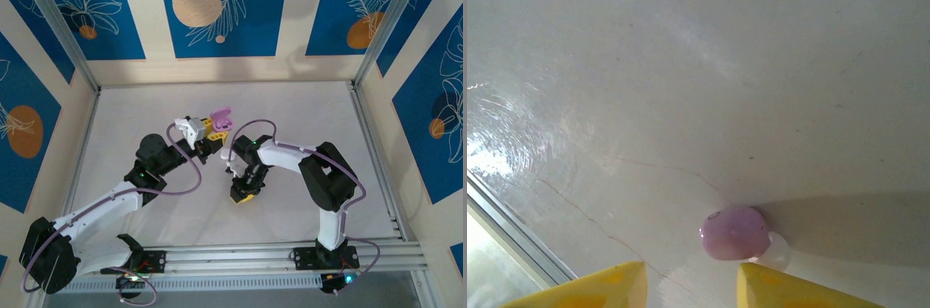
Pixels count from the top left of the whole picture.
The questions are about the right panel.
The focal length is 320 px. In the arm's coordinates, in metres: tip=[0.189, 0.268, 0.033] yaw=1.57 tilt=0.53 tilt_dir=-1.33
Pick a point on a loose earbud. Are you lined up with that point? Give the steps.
Loose earbud: at (733, 232)
Where the gripper would land: (707, 253)
Error right in the picture ≈ 0.008 m
Error up in the picture ≈ 0.012 m
Picture right, in the arm's axes = (cos(yaw), sin(yaw)) = (cos(1.57), sin(1.57)) = (0.001, 1.000)
Picture up, in the arm's axes = (-sin(yaw), cos(yaw)) = (-1.000, 0.001)
Move = error right × picture right + error up × picture up = 0.008 × (0.001, 1.000) + 0.012 × (-1.000, 0.001) = (-0.012, 0.008) m
New position = tip + move = (0.189, 0.268) + (-0.012, 0.008) = (0.177, 0.276) m
Length of the move = √((-0.012)² + 0.008²) = 0.014 m
Lined up (within 0.02 m)? 0.014 < 0.02, so yes
